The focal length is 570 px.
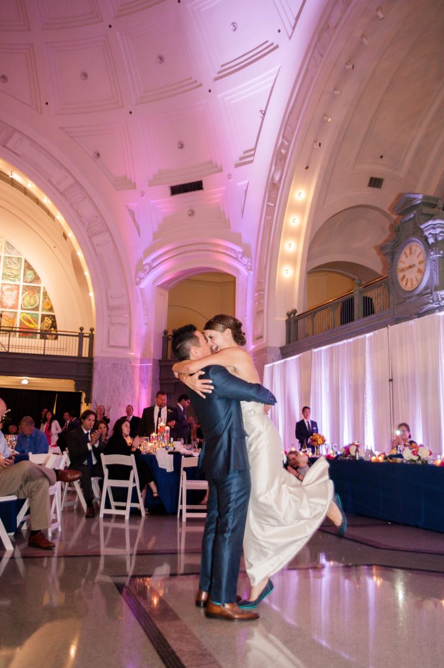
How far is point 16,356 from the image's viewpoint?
17784mm

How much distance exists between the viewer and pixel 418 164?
16534mm

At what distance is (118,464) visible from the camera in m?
8.06

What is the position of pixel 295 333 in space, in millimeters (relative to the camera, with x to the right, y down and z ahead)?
(1997, -9, 15538)

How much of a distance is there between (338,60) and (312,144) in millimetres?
2085

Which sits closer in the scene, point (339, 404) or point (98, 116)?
point (339, 404)

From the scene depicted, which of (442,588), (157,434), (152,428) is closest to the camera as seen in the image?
(442,588)

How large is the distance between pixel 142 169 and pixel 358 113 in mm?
6881

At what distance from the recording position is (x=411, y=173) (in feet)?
54.9

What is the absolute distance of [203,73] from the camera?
16337 millimetres

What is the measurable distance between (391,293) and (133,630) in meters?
9.85

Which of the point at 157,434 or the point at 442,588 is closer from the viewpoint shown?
the point at 442,588

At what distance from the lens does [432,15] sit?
13.1 m

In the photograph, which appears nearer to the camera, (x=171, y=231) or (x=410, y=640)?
(x=410, y=640)

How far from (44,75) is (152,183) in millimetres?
4435

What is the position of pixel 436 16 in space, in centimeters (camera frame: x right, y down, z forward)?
(492, -727, 1319)

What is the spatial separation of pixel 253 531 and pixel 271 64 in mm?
14376

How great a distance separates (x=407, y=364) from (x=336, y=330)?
2.68m

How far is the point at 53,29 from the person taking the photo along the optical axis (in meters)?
16.7

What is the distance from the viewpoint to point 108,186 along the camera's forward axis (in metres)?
18.5

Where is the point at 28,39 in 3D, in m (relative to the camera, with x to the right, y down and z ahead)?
(-5.65, -8.60, 16.79)

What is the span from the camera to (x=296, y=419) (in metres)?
14.9

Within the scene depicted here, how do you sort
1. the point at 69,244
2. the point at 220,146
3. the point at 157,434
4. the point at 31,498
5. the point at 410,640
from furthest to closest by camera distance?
the point at 69,244 > the point at 220,146 > the point at 157,434 > the point at 31,498 > the point at 410,640
